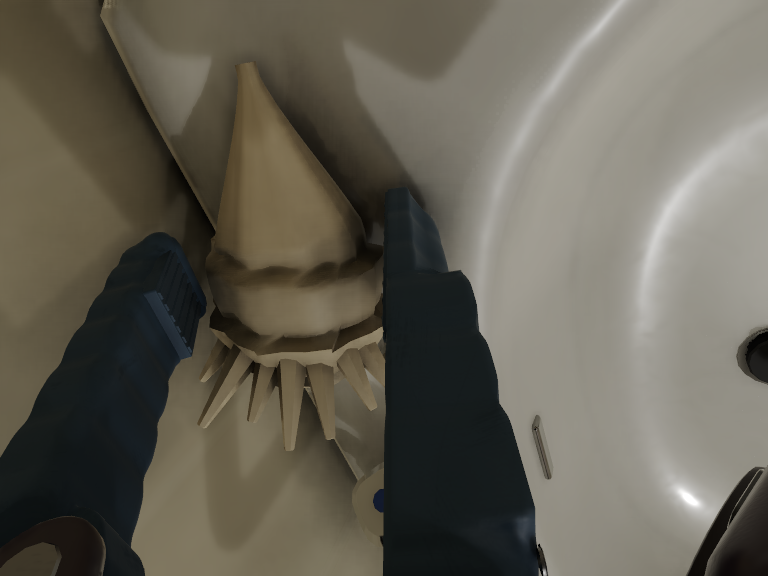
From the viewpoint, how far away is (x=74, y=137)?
194 millimetres

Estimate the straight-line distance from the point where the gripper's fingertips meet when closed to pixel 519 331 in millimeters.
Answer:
112

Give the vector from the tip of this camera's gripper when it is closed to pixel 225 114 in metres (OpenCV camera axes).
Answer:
(-0.073, -0.051, 0.005)

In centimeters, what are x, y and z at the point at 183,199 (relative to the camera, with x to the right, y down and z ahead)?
(-10.7, -4.7, 23.8)

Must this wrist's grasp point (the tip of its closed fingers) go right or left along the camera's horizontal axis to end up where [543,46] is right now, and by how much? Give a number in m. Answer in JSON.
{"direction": "right", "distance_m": 0.048}

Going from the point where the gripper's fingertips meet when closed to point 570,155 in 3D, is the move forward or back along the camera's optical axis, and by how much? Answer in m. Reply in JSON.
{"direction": "forward", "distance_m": 0.023}

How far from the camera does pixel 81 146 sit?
19.6 centimetres

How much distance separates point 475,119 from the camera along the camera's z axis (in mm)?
162

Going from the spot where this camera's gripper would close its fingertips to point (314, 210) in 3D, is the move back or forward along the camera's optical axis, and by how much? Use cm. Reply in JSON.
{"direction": "back", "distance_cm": 2.4}

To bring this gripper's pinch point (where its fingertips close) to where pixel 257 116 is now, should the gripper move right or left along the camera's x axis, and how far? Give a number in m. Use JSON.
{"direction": "left", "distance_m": 0.049}

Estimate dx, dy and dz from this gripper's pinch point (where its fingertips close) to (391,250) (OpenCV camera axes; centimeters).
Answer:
(0.0, 1.4, -5.5)

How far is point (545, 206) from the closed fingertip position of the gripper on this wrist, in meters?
0.089

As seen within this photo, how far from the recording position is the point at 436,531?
0.062m

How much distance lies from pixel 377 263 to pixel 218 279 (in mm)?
64

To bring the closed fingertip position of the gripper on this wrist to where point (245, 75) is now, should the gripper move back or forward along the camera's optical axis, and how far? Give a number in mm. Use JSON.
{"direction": "back", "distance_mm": 31}

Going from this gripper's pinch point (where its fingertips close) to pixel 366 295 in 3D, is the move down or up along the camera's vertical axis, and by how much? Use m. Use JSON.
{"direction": "down", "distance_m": 0.028}

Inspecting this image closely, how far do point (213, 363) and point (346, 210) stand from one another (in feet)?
0.310

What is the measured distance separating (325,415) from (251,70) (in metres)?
0.131

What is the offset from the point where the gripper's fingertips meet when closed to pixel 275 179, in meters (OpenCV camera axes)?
(-0.043, -0.014, -0.028)

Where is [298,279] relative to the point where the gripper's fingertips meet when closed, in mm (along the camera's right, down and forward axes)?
(-34, 22, -27)
